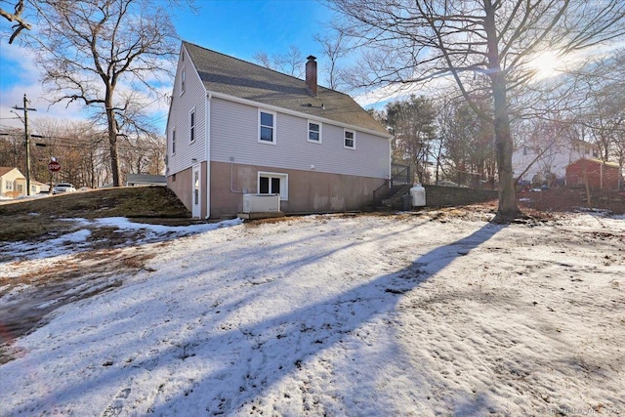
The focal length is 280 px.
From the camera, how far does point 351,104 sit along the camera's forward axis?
1814 cm

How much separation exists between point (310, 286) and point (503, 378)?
2.16 m

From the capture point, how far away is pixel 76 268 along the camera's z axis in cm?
499

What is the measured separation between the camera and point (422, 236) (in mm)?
6668

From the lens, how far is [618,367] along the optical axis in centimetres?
194

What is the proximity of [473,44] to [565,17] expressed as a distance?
2295mm

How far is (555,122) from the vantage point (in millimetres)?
8656

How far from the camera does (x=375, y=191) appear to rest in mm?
16281

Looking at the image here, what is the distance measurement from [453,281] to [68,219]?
41.8 feet

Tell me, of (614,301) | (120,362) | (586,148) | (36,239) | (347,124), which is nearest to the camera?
(120,362)

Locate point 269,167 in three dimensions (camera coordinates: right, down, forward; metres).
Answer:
(-1.88, -1.78, 12.12)

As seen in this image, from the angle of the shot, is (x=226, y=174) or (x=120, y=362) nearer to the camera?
(x=120, y=362)

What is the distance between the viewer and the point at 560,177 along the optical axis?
31469 millimetres

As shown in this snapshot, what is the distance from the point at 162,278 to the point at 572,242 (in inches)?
312

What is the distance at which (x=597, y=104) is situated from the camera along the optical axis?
7555 millimetres

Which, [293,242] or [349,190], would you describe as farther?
[349,190]

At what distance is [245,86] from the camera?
41.0 feet

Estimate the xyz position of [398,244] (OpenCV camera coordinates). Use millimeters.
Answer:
(1803, 754, 5844)

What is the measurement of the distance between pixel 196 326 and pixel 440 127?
28.5m

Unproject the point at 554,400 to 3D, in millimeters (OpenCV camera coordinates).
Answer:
(1442, 1148, 1671)

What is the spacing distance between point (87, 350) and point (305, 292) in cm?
211

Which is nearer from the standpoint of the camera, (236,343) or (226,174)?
(236,343)

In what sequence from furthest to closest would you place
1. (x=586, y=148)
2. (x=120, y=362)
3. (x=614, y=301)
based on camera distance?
1. (x=586, y=148)
2. (x=614, y=301)
3. (x=120, y=362)
